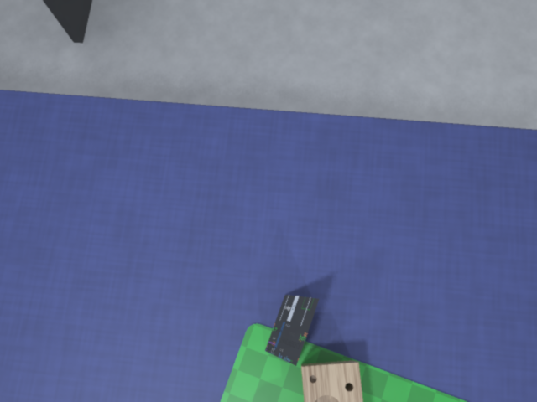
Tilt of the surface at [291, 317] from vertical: 22 degrees
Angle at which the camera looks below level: 74 degrees
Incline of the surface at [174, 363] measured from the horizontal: 0 degrees
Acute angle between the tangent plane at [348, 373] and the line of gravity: 90 degrees
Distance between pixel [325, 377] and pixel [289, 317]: 6 cm
